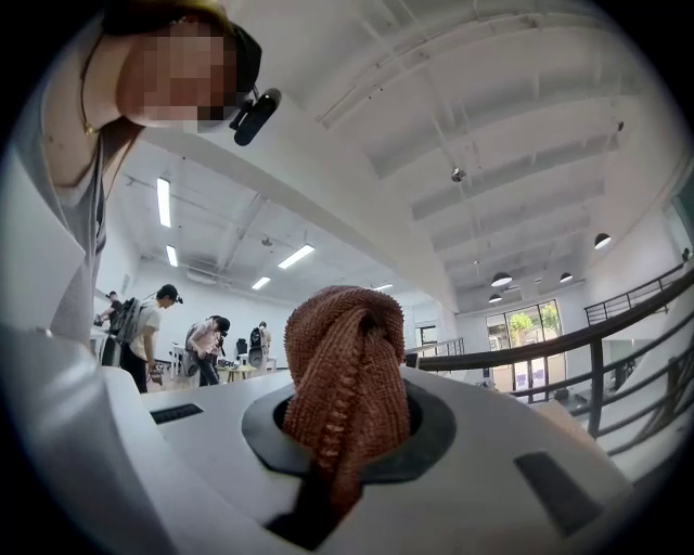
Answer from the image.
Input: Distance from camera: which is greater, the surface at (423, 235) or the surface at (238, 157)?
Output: surface at (423, 235)
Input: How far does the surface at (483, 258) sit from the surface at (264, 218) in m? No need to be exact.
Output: 6.4
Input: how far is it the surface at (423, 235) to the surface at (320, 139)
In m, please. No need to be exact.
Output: 3.3
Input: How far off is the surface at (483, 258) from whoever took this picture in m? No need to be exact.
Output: 4.5
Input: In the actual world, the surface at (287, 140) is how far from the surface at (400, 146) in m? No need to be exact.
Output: 1.8
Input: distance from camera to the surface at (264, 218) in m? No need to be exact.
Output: 3.4
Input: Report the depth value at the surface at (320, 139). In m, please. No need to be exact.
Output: 1.5
